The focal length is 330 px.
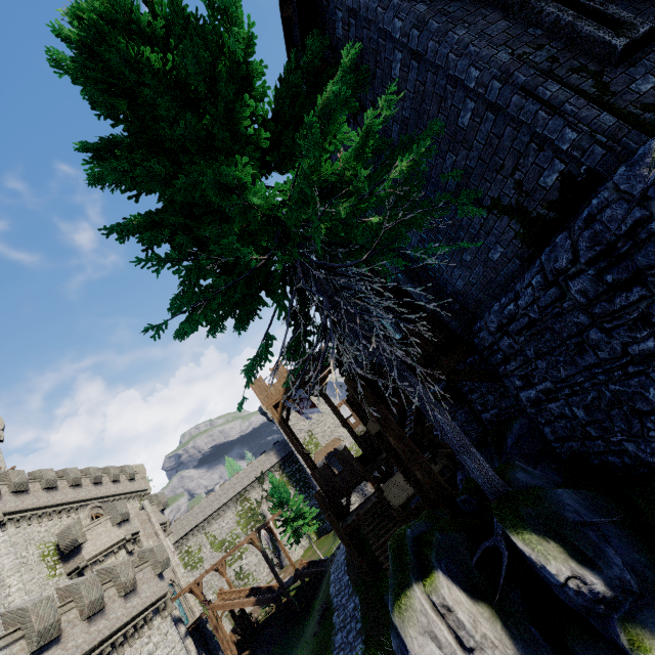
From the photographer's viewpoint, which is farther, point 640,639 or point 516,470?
point 516,470

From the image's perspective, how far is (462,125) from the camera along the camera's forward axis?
497 cm

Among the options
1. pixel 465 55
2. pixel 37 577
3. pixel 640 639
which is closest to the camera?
pixel 640 639

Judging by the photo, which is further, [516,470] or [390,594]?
[516,470]

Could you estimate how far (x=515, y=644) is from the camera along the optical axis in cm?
375

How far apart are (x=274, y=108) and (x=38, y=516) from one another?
37676 millimetres

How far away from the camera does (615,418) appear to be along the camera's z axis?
4938mm

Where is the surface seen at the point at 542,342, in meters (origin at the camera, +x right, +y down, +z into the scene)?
(3.69, 0.25, 5.61)

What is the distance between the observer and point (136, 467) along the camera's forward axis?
43.9 metres

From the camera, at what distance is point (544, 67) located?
13.4 feet

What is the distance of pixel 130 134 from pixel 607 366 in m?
7.42

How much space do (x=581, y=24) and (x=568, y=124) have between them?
1540mm

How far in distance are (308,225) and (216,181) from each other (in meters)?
1.71

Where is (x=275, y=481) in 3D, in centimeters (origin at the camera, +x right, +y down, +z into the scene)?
(-610, 1817, 3862)

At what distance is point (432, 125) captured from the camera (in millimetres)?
4289

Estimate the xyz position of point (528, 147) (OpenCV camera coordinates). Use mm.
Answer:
(2670, -2384, 4348)

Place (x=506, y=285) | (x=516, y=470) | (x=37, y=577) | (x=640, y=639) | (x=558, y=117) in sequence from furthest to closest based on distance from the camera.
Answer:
(x=37, y=577) > (x=506, y=285) > (x=516, y=470) > (x=558, y=117) > (x=640, y=639)

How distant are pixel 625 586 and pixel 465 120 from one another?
5.96 m

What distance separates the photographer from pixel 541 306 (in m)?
5.25

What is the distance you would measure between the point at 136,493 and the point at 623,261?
166 ft

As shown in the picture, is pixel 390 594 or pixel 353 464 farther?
pixel 353 464

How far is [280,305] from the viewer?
19.0 ft

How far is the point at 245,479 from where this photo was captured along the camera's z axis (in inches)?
2228
